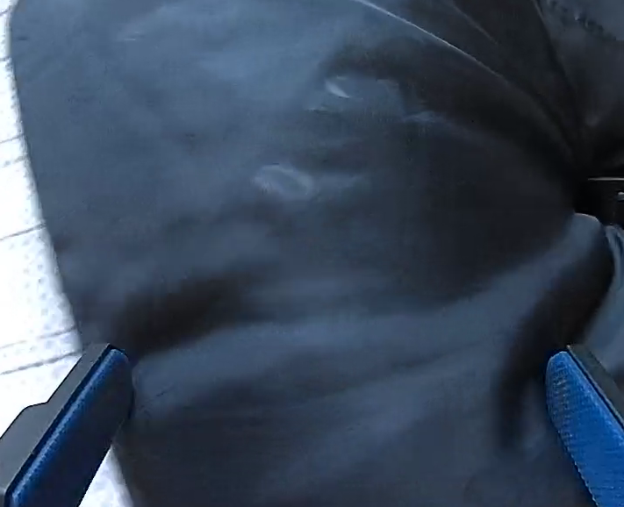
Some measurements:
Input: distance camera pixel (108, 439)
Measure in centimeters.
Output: 9.9 centimeters.
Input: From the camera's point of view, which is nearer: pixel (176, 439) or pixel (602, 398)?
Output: Pixel (602, 398).
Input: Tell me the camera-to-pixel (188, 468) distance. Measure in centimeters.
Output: 10.7 centimeters.
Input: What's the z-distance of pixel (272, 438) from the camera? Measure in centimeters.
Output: 10.7 centimeters.
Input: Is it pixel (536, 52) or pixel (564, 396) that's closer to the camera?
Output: Pixel (564, 396).
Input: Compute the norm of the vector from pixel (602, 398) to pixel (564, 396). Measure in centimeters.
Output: 1.4 centimeters.
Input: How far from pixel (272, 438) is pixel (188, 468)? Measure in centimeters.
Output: 2.0 centimeters.
